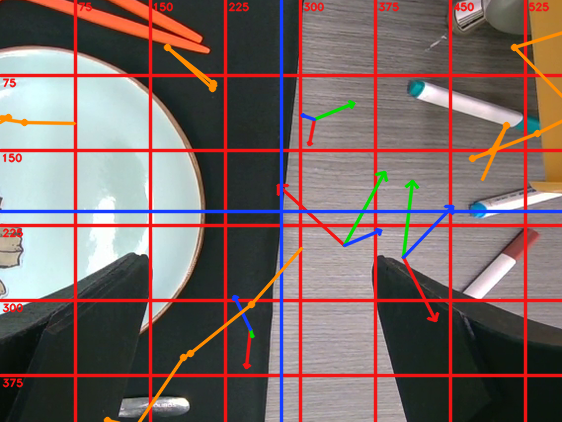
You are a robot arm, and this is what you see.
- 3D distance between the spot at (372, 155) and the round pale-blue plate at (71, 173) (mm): 215
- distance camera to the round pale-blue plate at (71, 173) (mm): 253
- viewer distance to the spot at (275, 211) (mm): 282
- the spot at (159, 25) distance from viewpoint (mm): 258
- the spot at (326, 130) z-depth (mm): 292
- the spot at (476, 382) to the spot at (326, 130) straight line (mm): 234
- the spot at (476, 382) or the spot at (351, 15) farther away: spot at (351, 15)
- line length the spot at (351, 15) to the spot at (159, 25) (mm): 138
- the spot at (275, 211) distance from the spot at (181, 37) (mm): 136
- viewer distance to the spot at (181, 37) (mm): 262
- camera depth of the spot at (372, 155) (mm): 299
